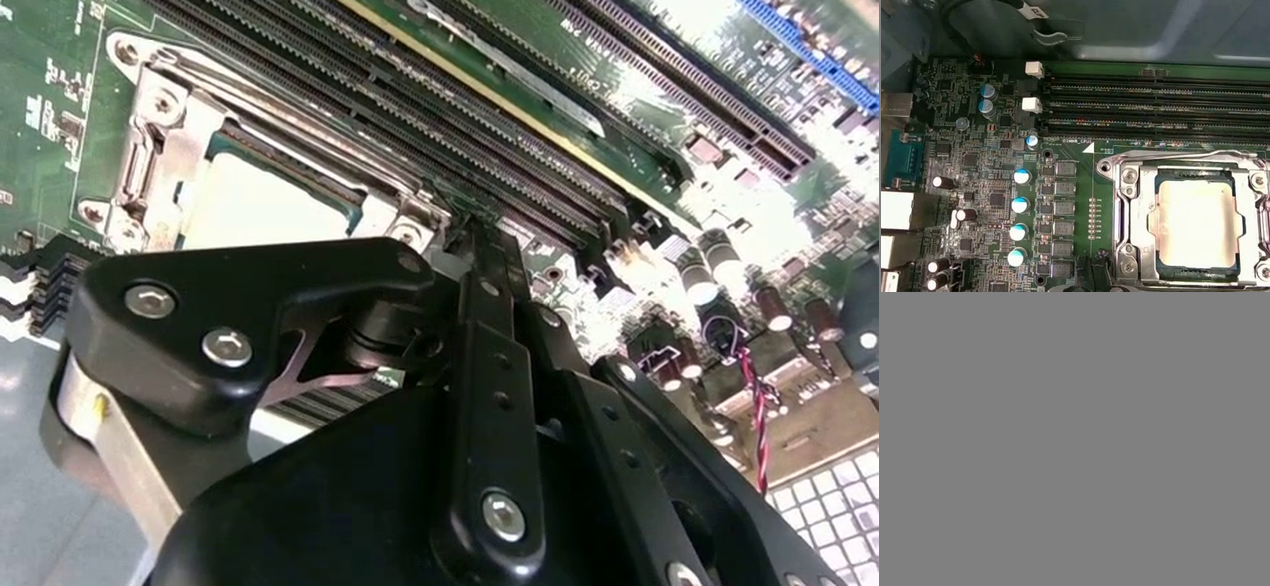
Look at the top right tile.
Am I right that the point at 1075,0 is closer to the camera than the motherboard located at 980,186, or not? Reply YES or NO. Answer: YES
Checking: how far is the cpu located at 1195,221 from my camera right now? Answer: Around 162 mm
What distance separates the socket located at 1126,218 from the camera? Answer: Around 166 mm
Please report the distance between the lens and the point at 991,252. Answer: Around 167 mm
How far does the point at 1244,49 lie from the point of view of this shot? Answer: Around 171 mm
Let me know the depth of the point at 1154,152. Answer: Around 175 mm
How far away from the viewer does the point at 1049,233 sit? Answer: Around 167 mm
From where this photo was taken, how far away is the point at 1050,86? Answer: Around 177 mm
